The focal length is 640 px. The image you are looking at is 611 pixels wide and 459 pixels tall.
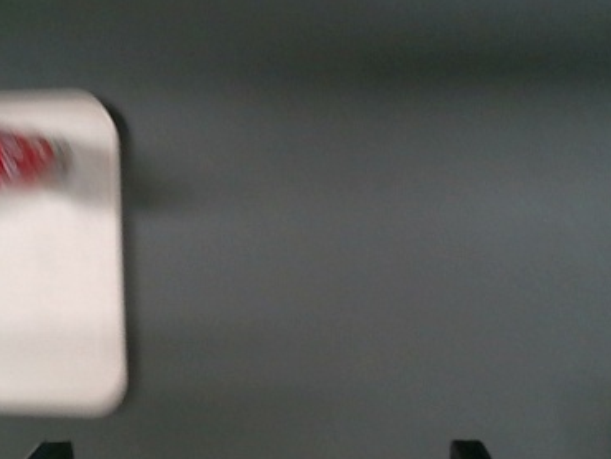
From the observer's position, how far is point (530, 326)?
1.687ft

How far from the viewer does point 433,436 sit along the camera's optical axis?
1.721 ft

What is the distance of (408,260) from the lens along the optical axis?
51.9 centimetres

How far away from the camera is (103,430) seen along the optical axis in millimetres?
546

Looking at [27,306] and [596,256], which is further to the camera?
[27,306]

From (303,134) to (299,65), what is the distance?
0.06 meters

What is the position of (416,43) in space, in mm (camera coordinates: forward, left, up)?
(510, -89, 148)

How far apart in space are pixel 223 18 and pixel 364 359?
0.992 feet

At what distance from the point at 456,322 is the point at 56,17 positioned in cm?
41.8

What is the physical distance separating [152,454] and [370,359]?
206mm

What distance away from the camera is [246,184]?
526mm

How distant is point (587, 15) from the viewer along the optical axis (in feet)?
1.64

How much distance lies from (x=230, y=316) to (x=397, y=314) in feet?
0.45

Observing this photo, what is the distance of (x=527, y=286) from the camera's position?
0.51 meters

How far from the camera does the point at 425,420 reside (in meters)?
0.52

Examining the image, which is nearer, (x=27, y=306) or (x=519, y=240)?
(x=519, y=240)

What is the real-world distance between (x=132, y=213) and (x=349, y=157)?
0.614 ft

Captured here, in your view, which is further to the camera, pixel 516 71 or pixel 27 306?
pixel 27 306

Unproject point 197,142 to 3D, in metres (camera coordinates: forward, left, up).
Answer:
(0.528, 0.090, 0.072)

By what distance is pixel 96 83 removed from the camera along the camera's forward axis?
20.93 inches

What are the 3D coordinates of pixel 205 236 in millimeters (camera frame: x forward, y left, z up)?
(531, 83, -6)
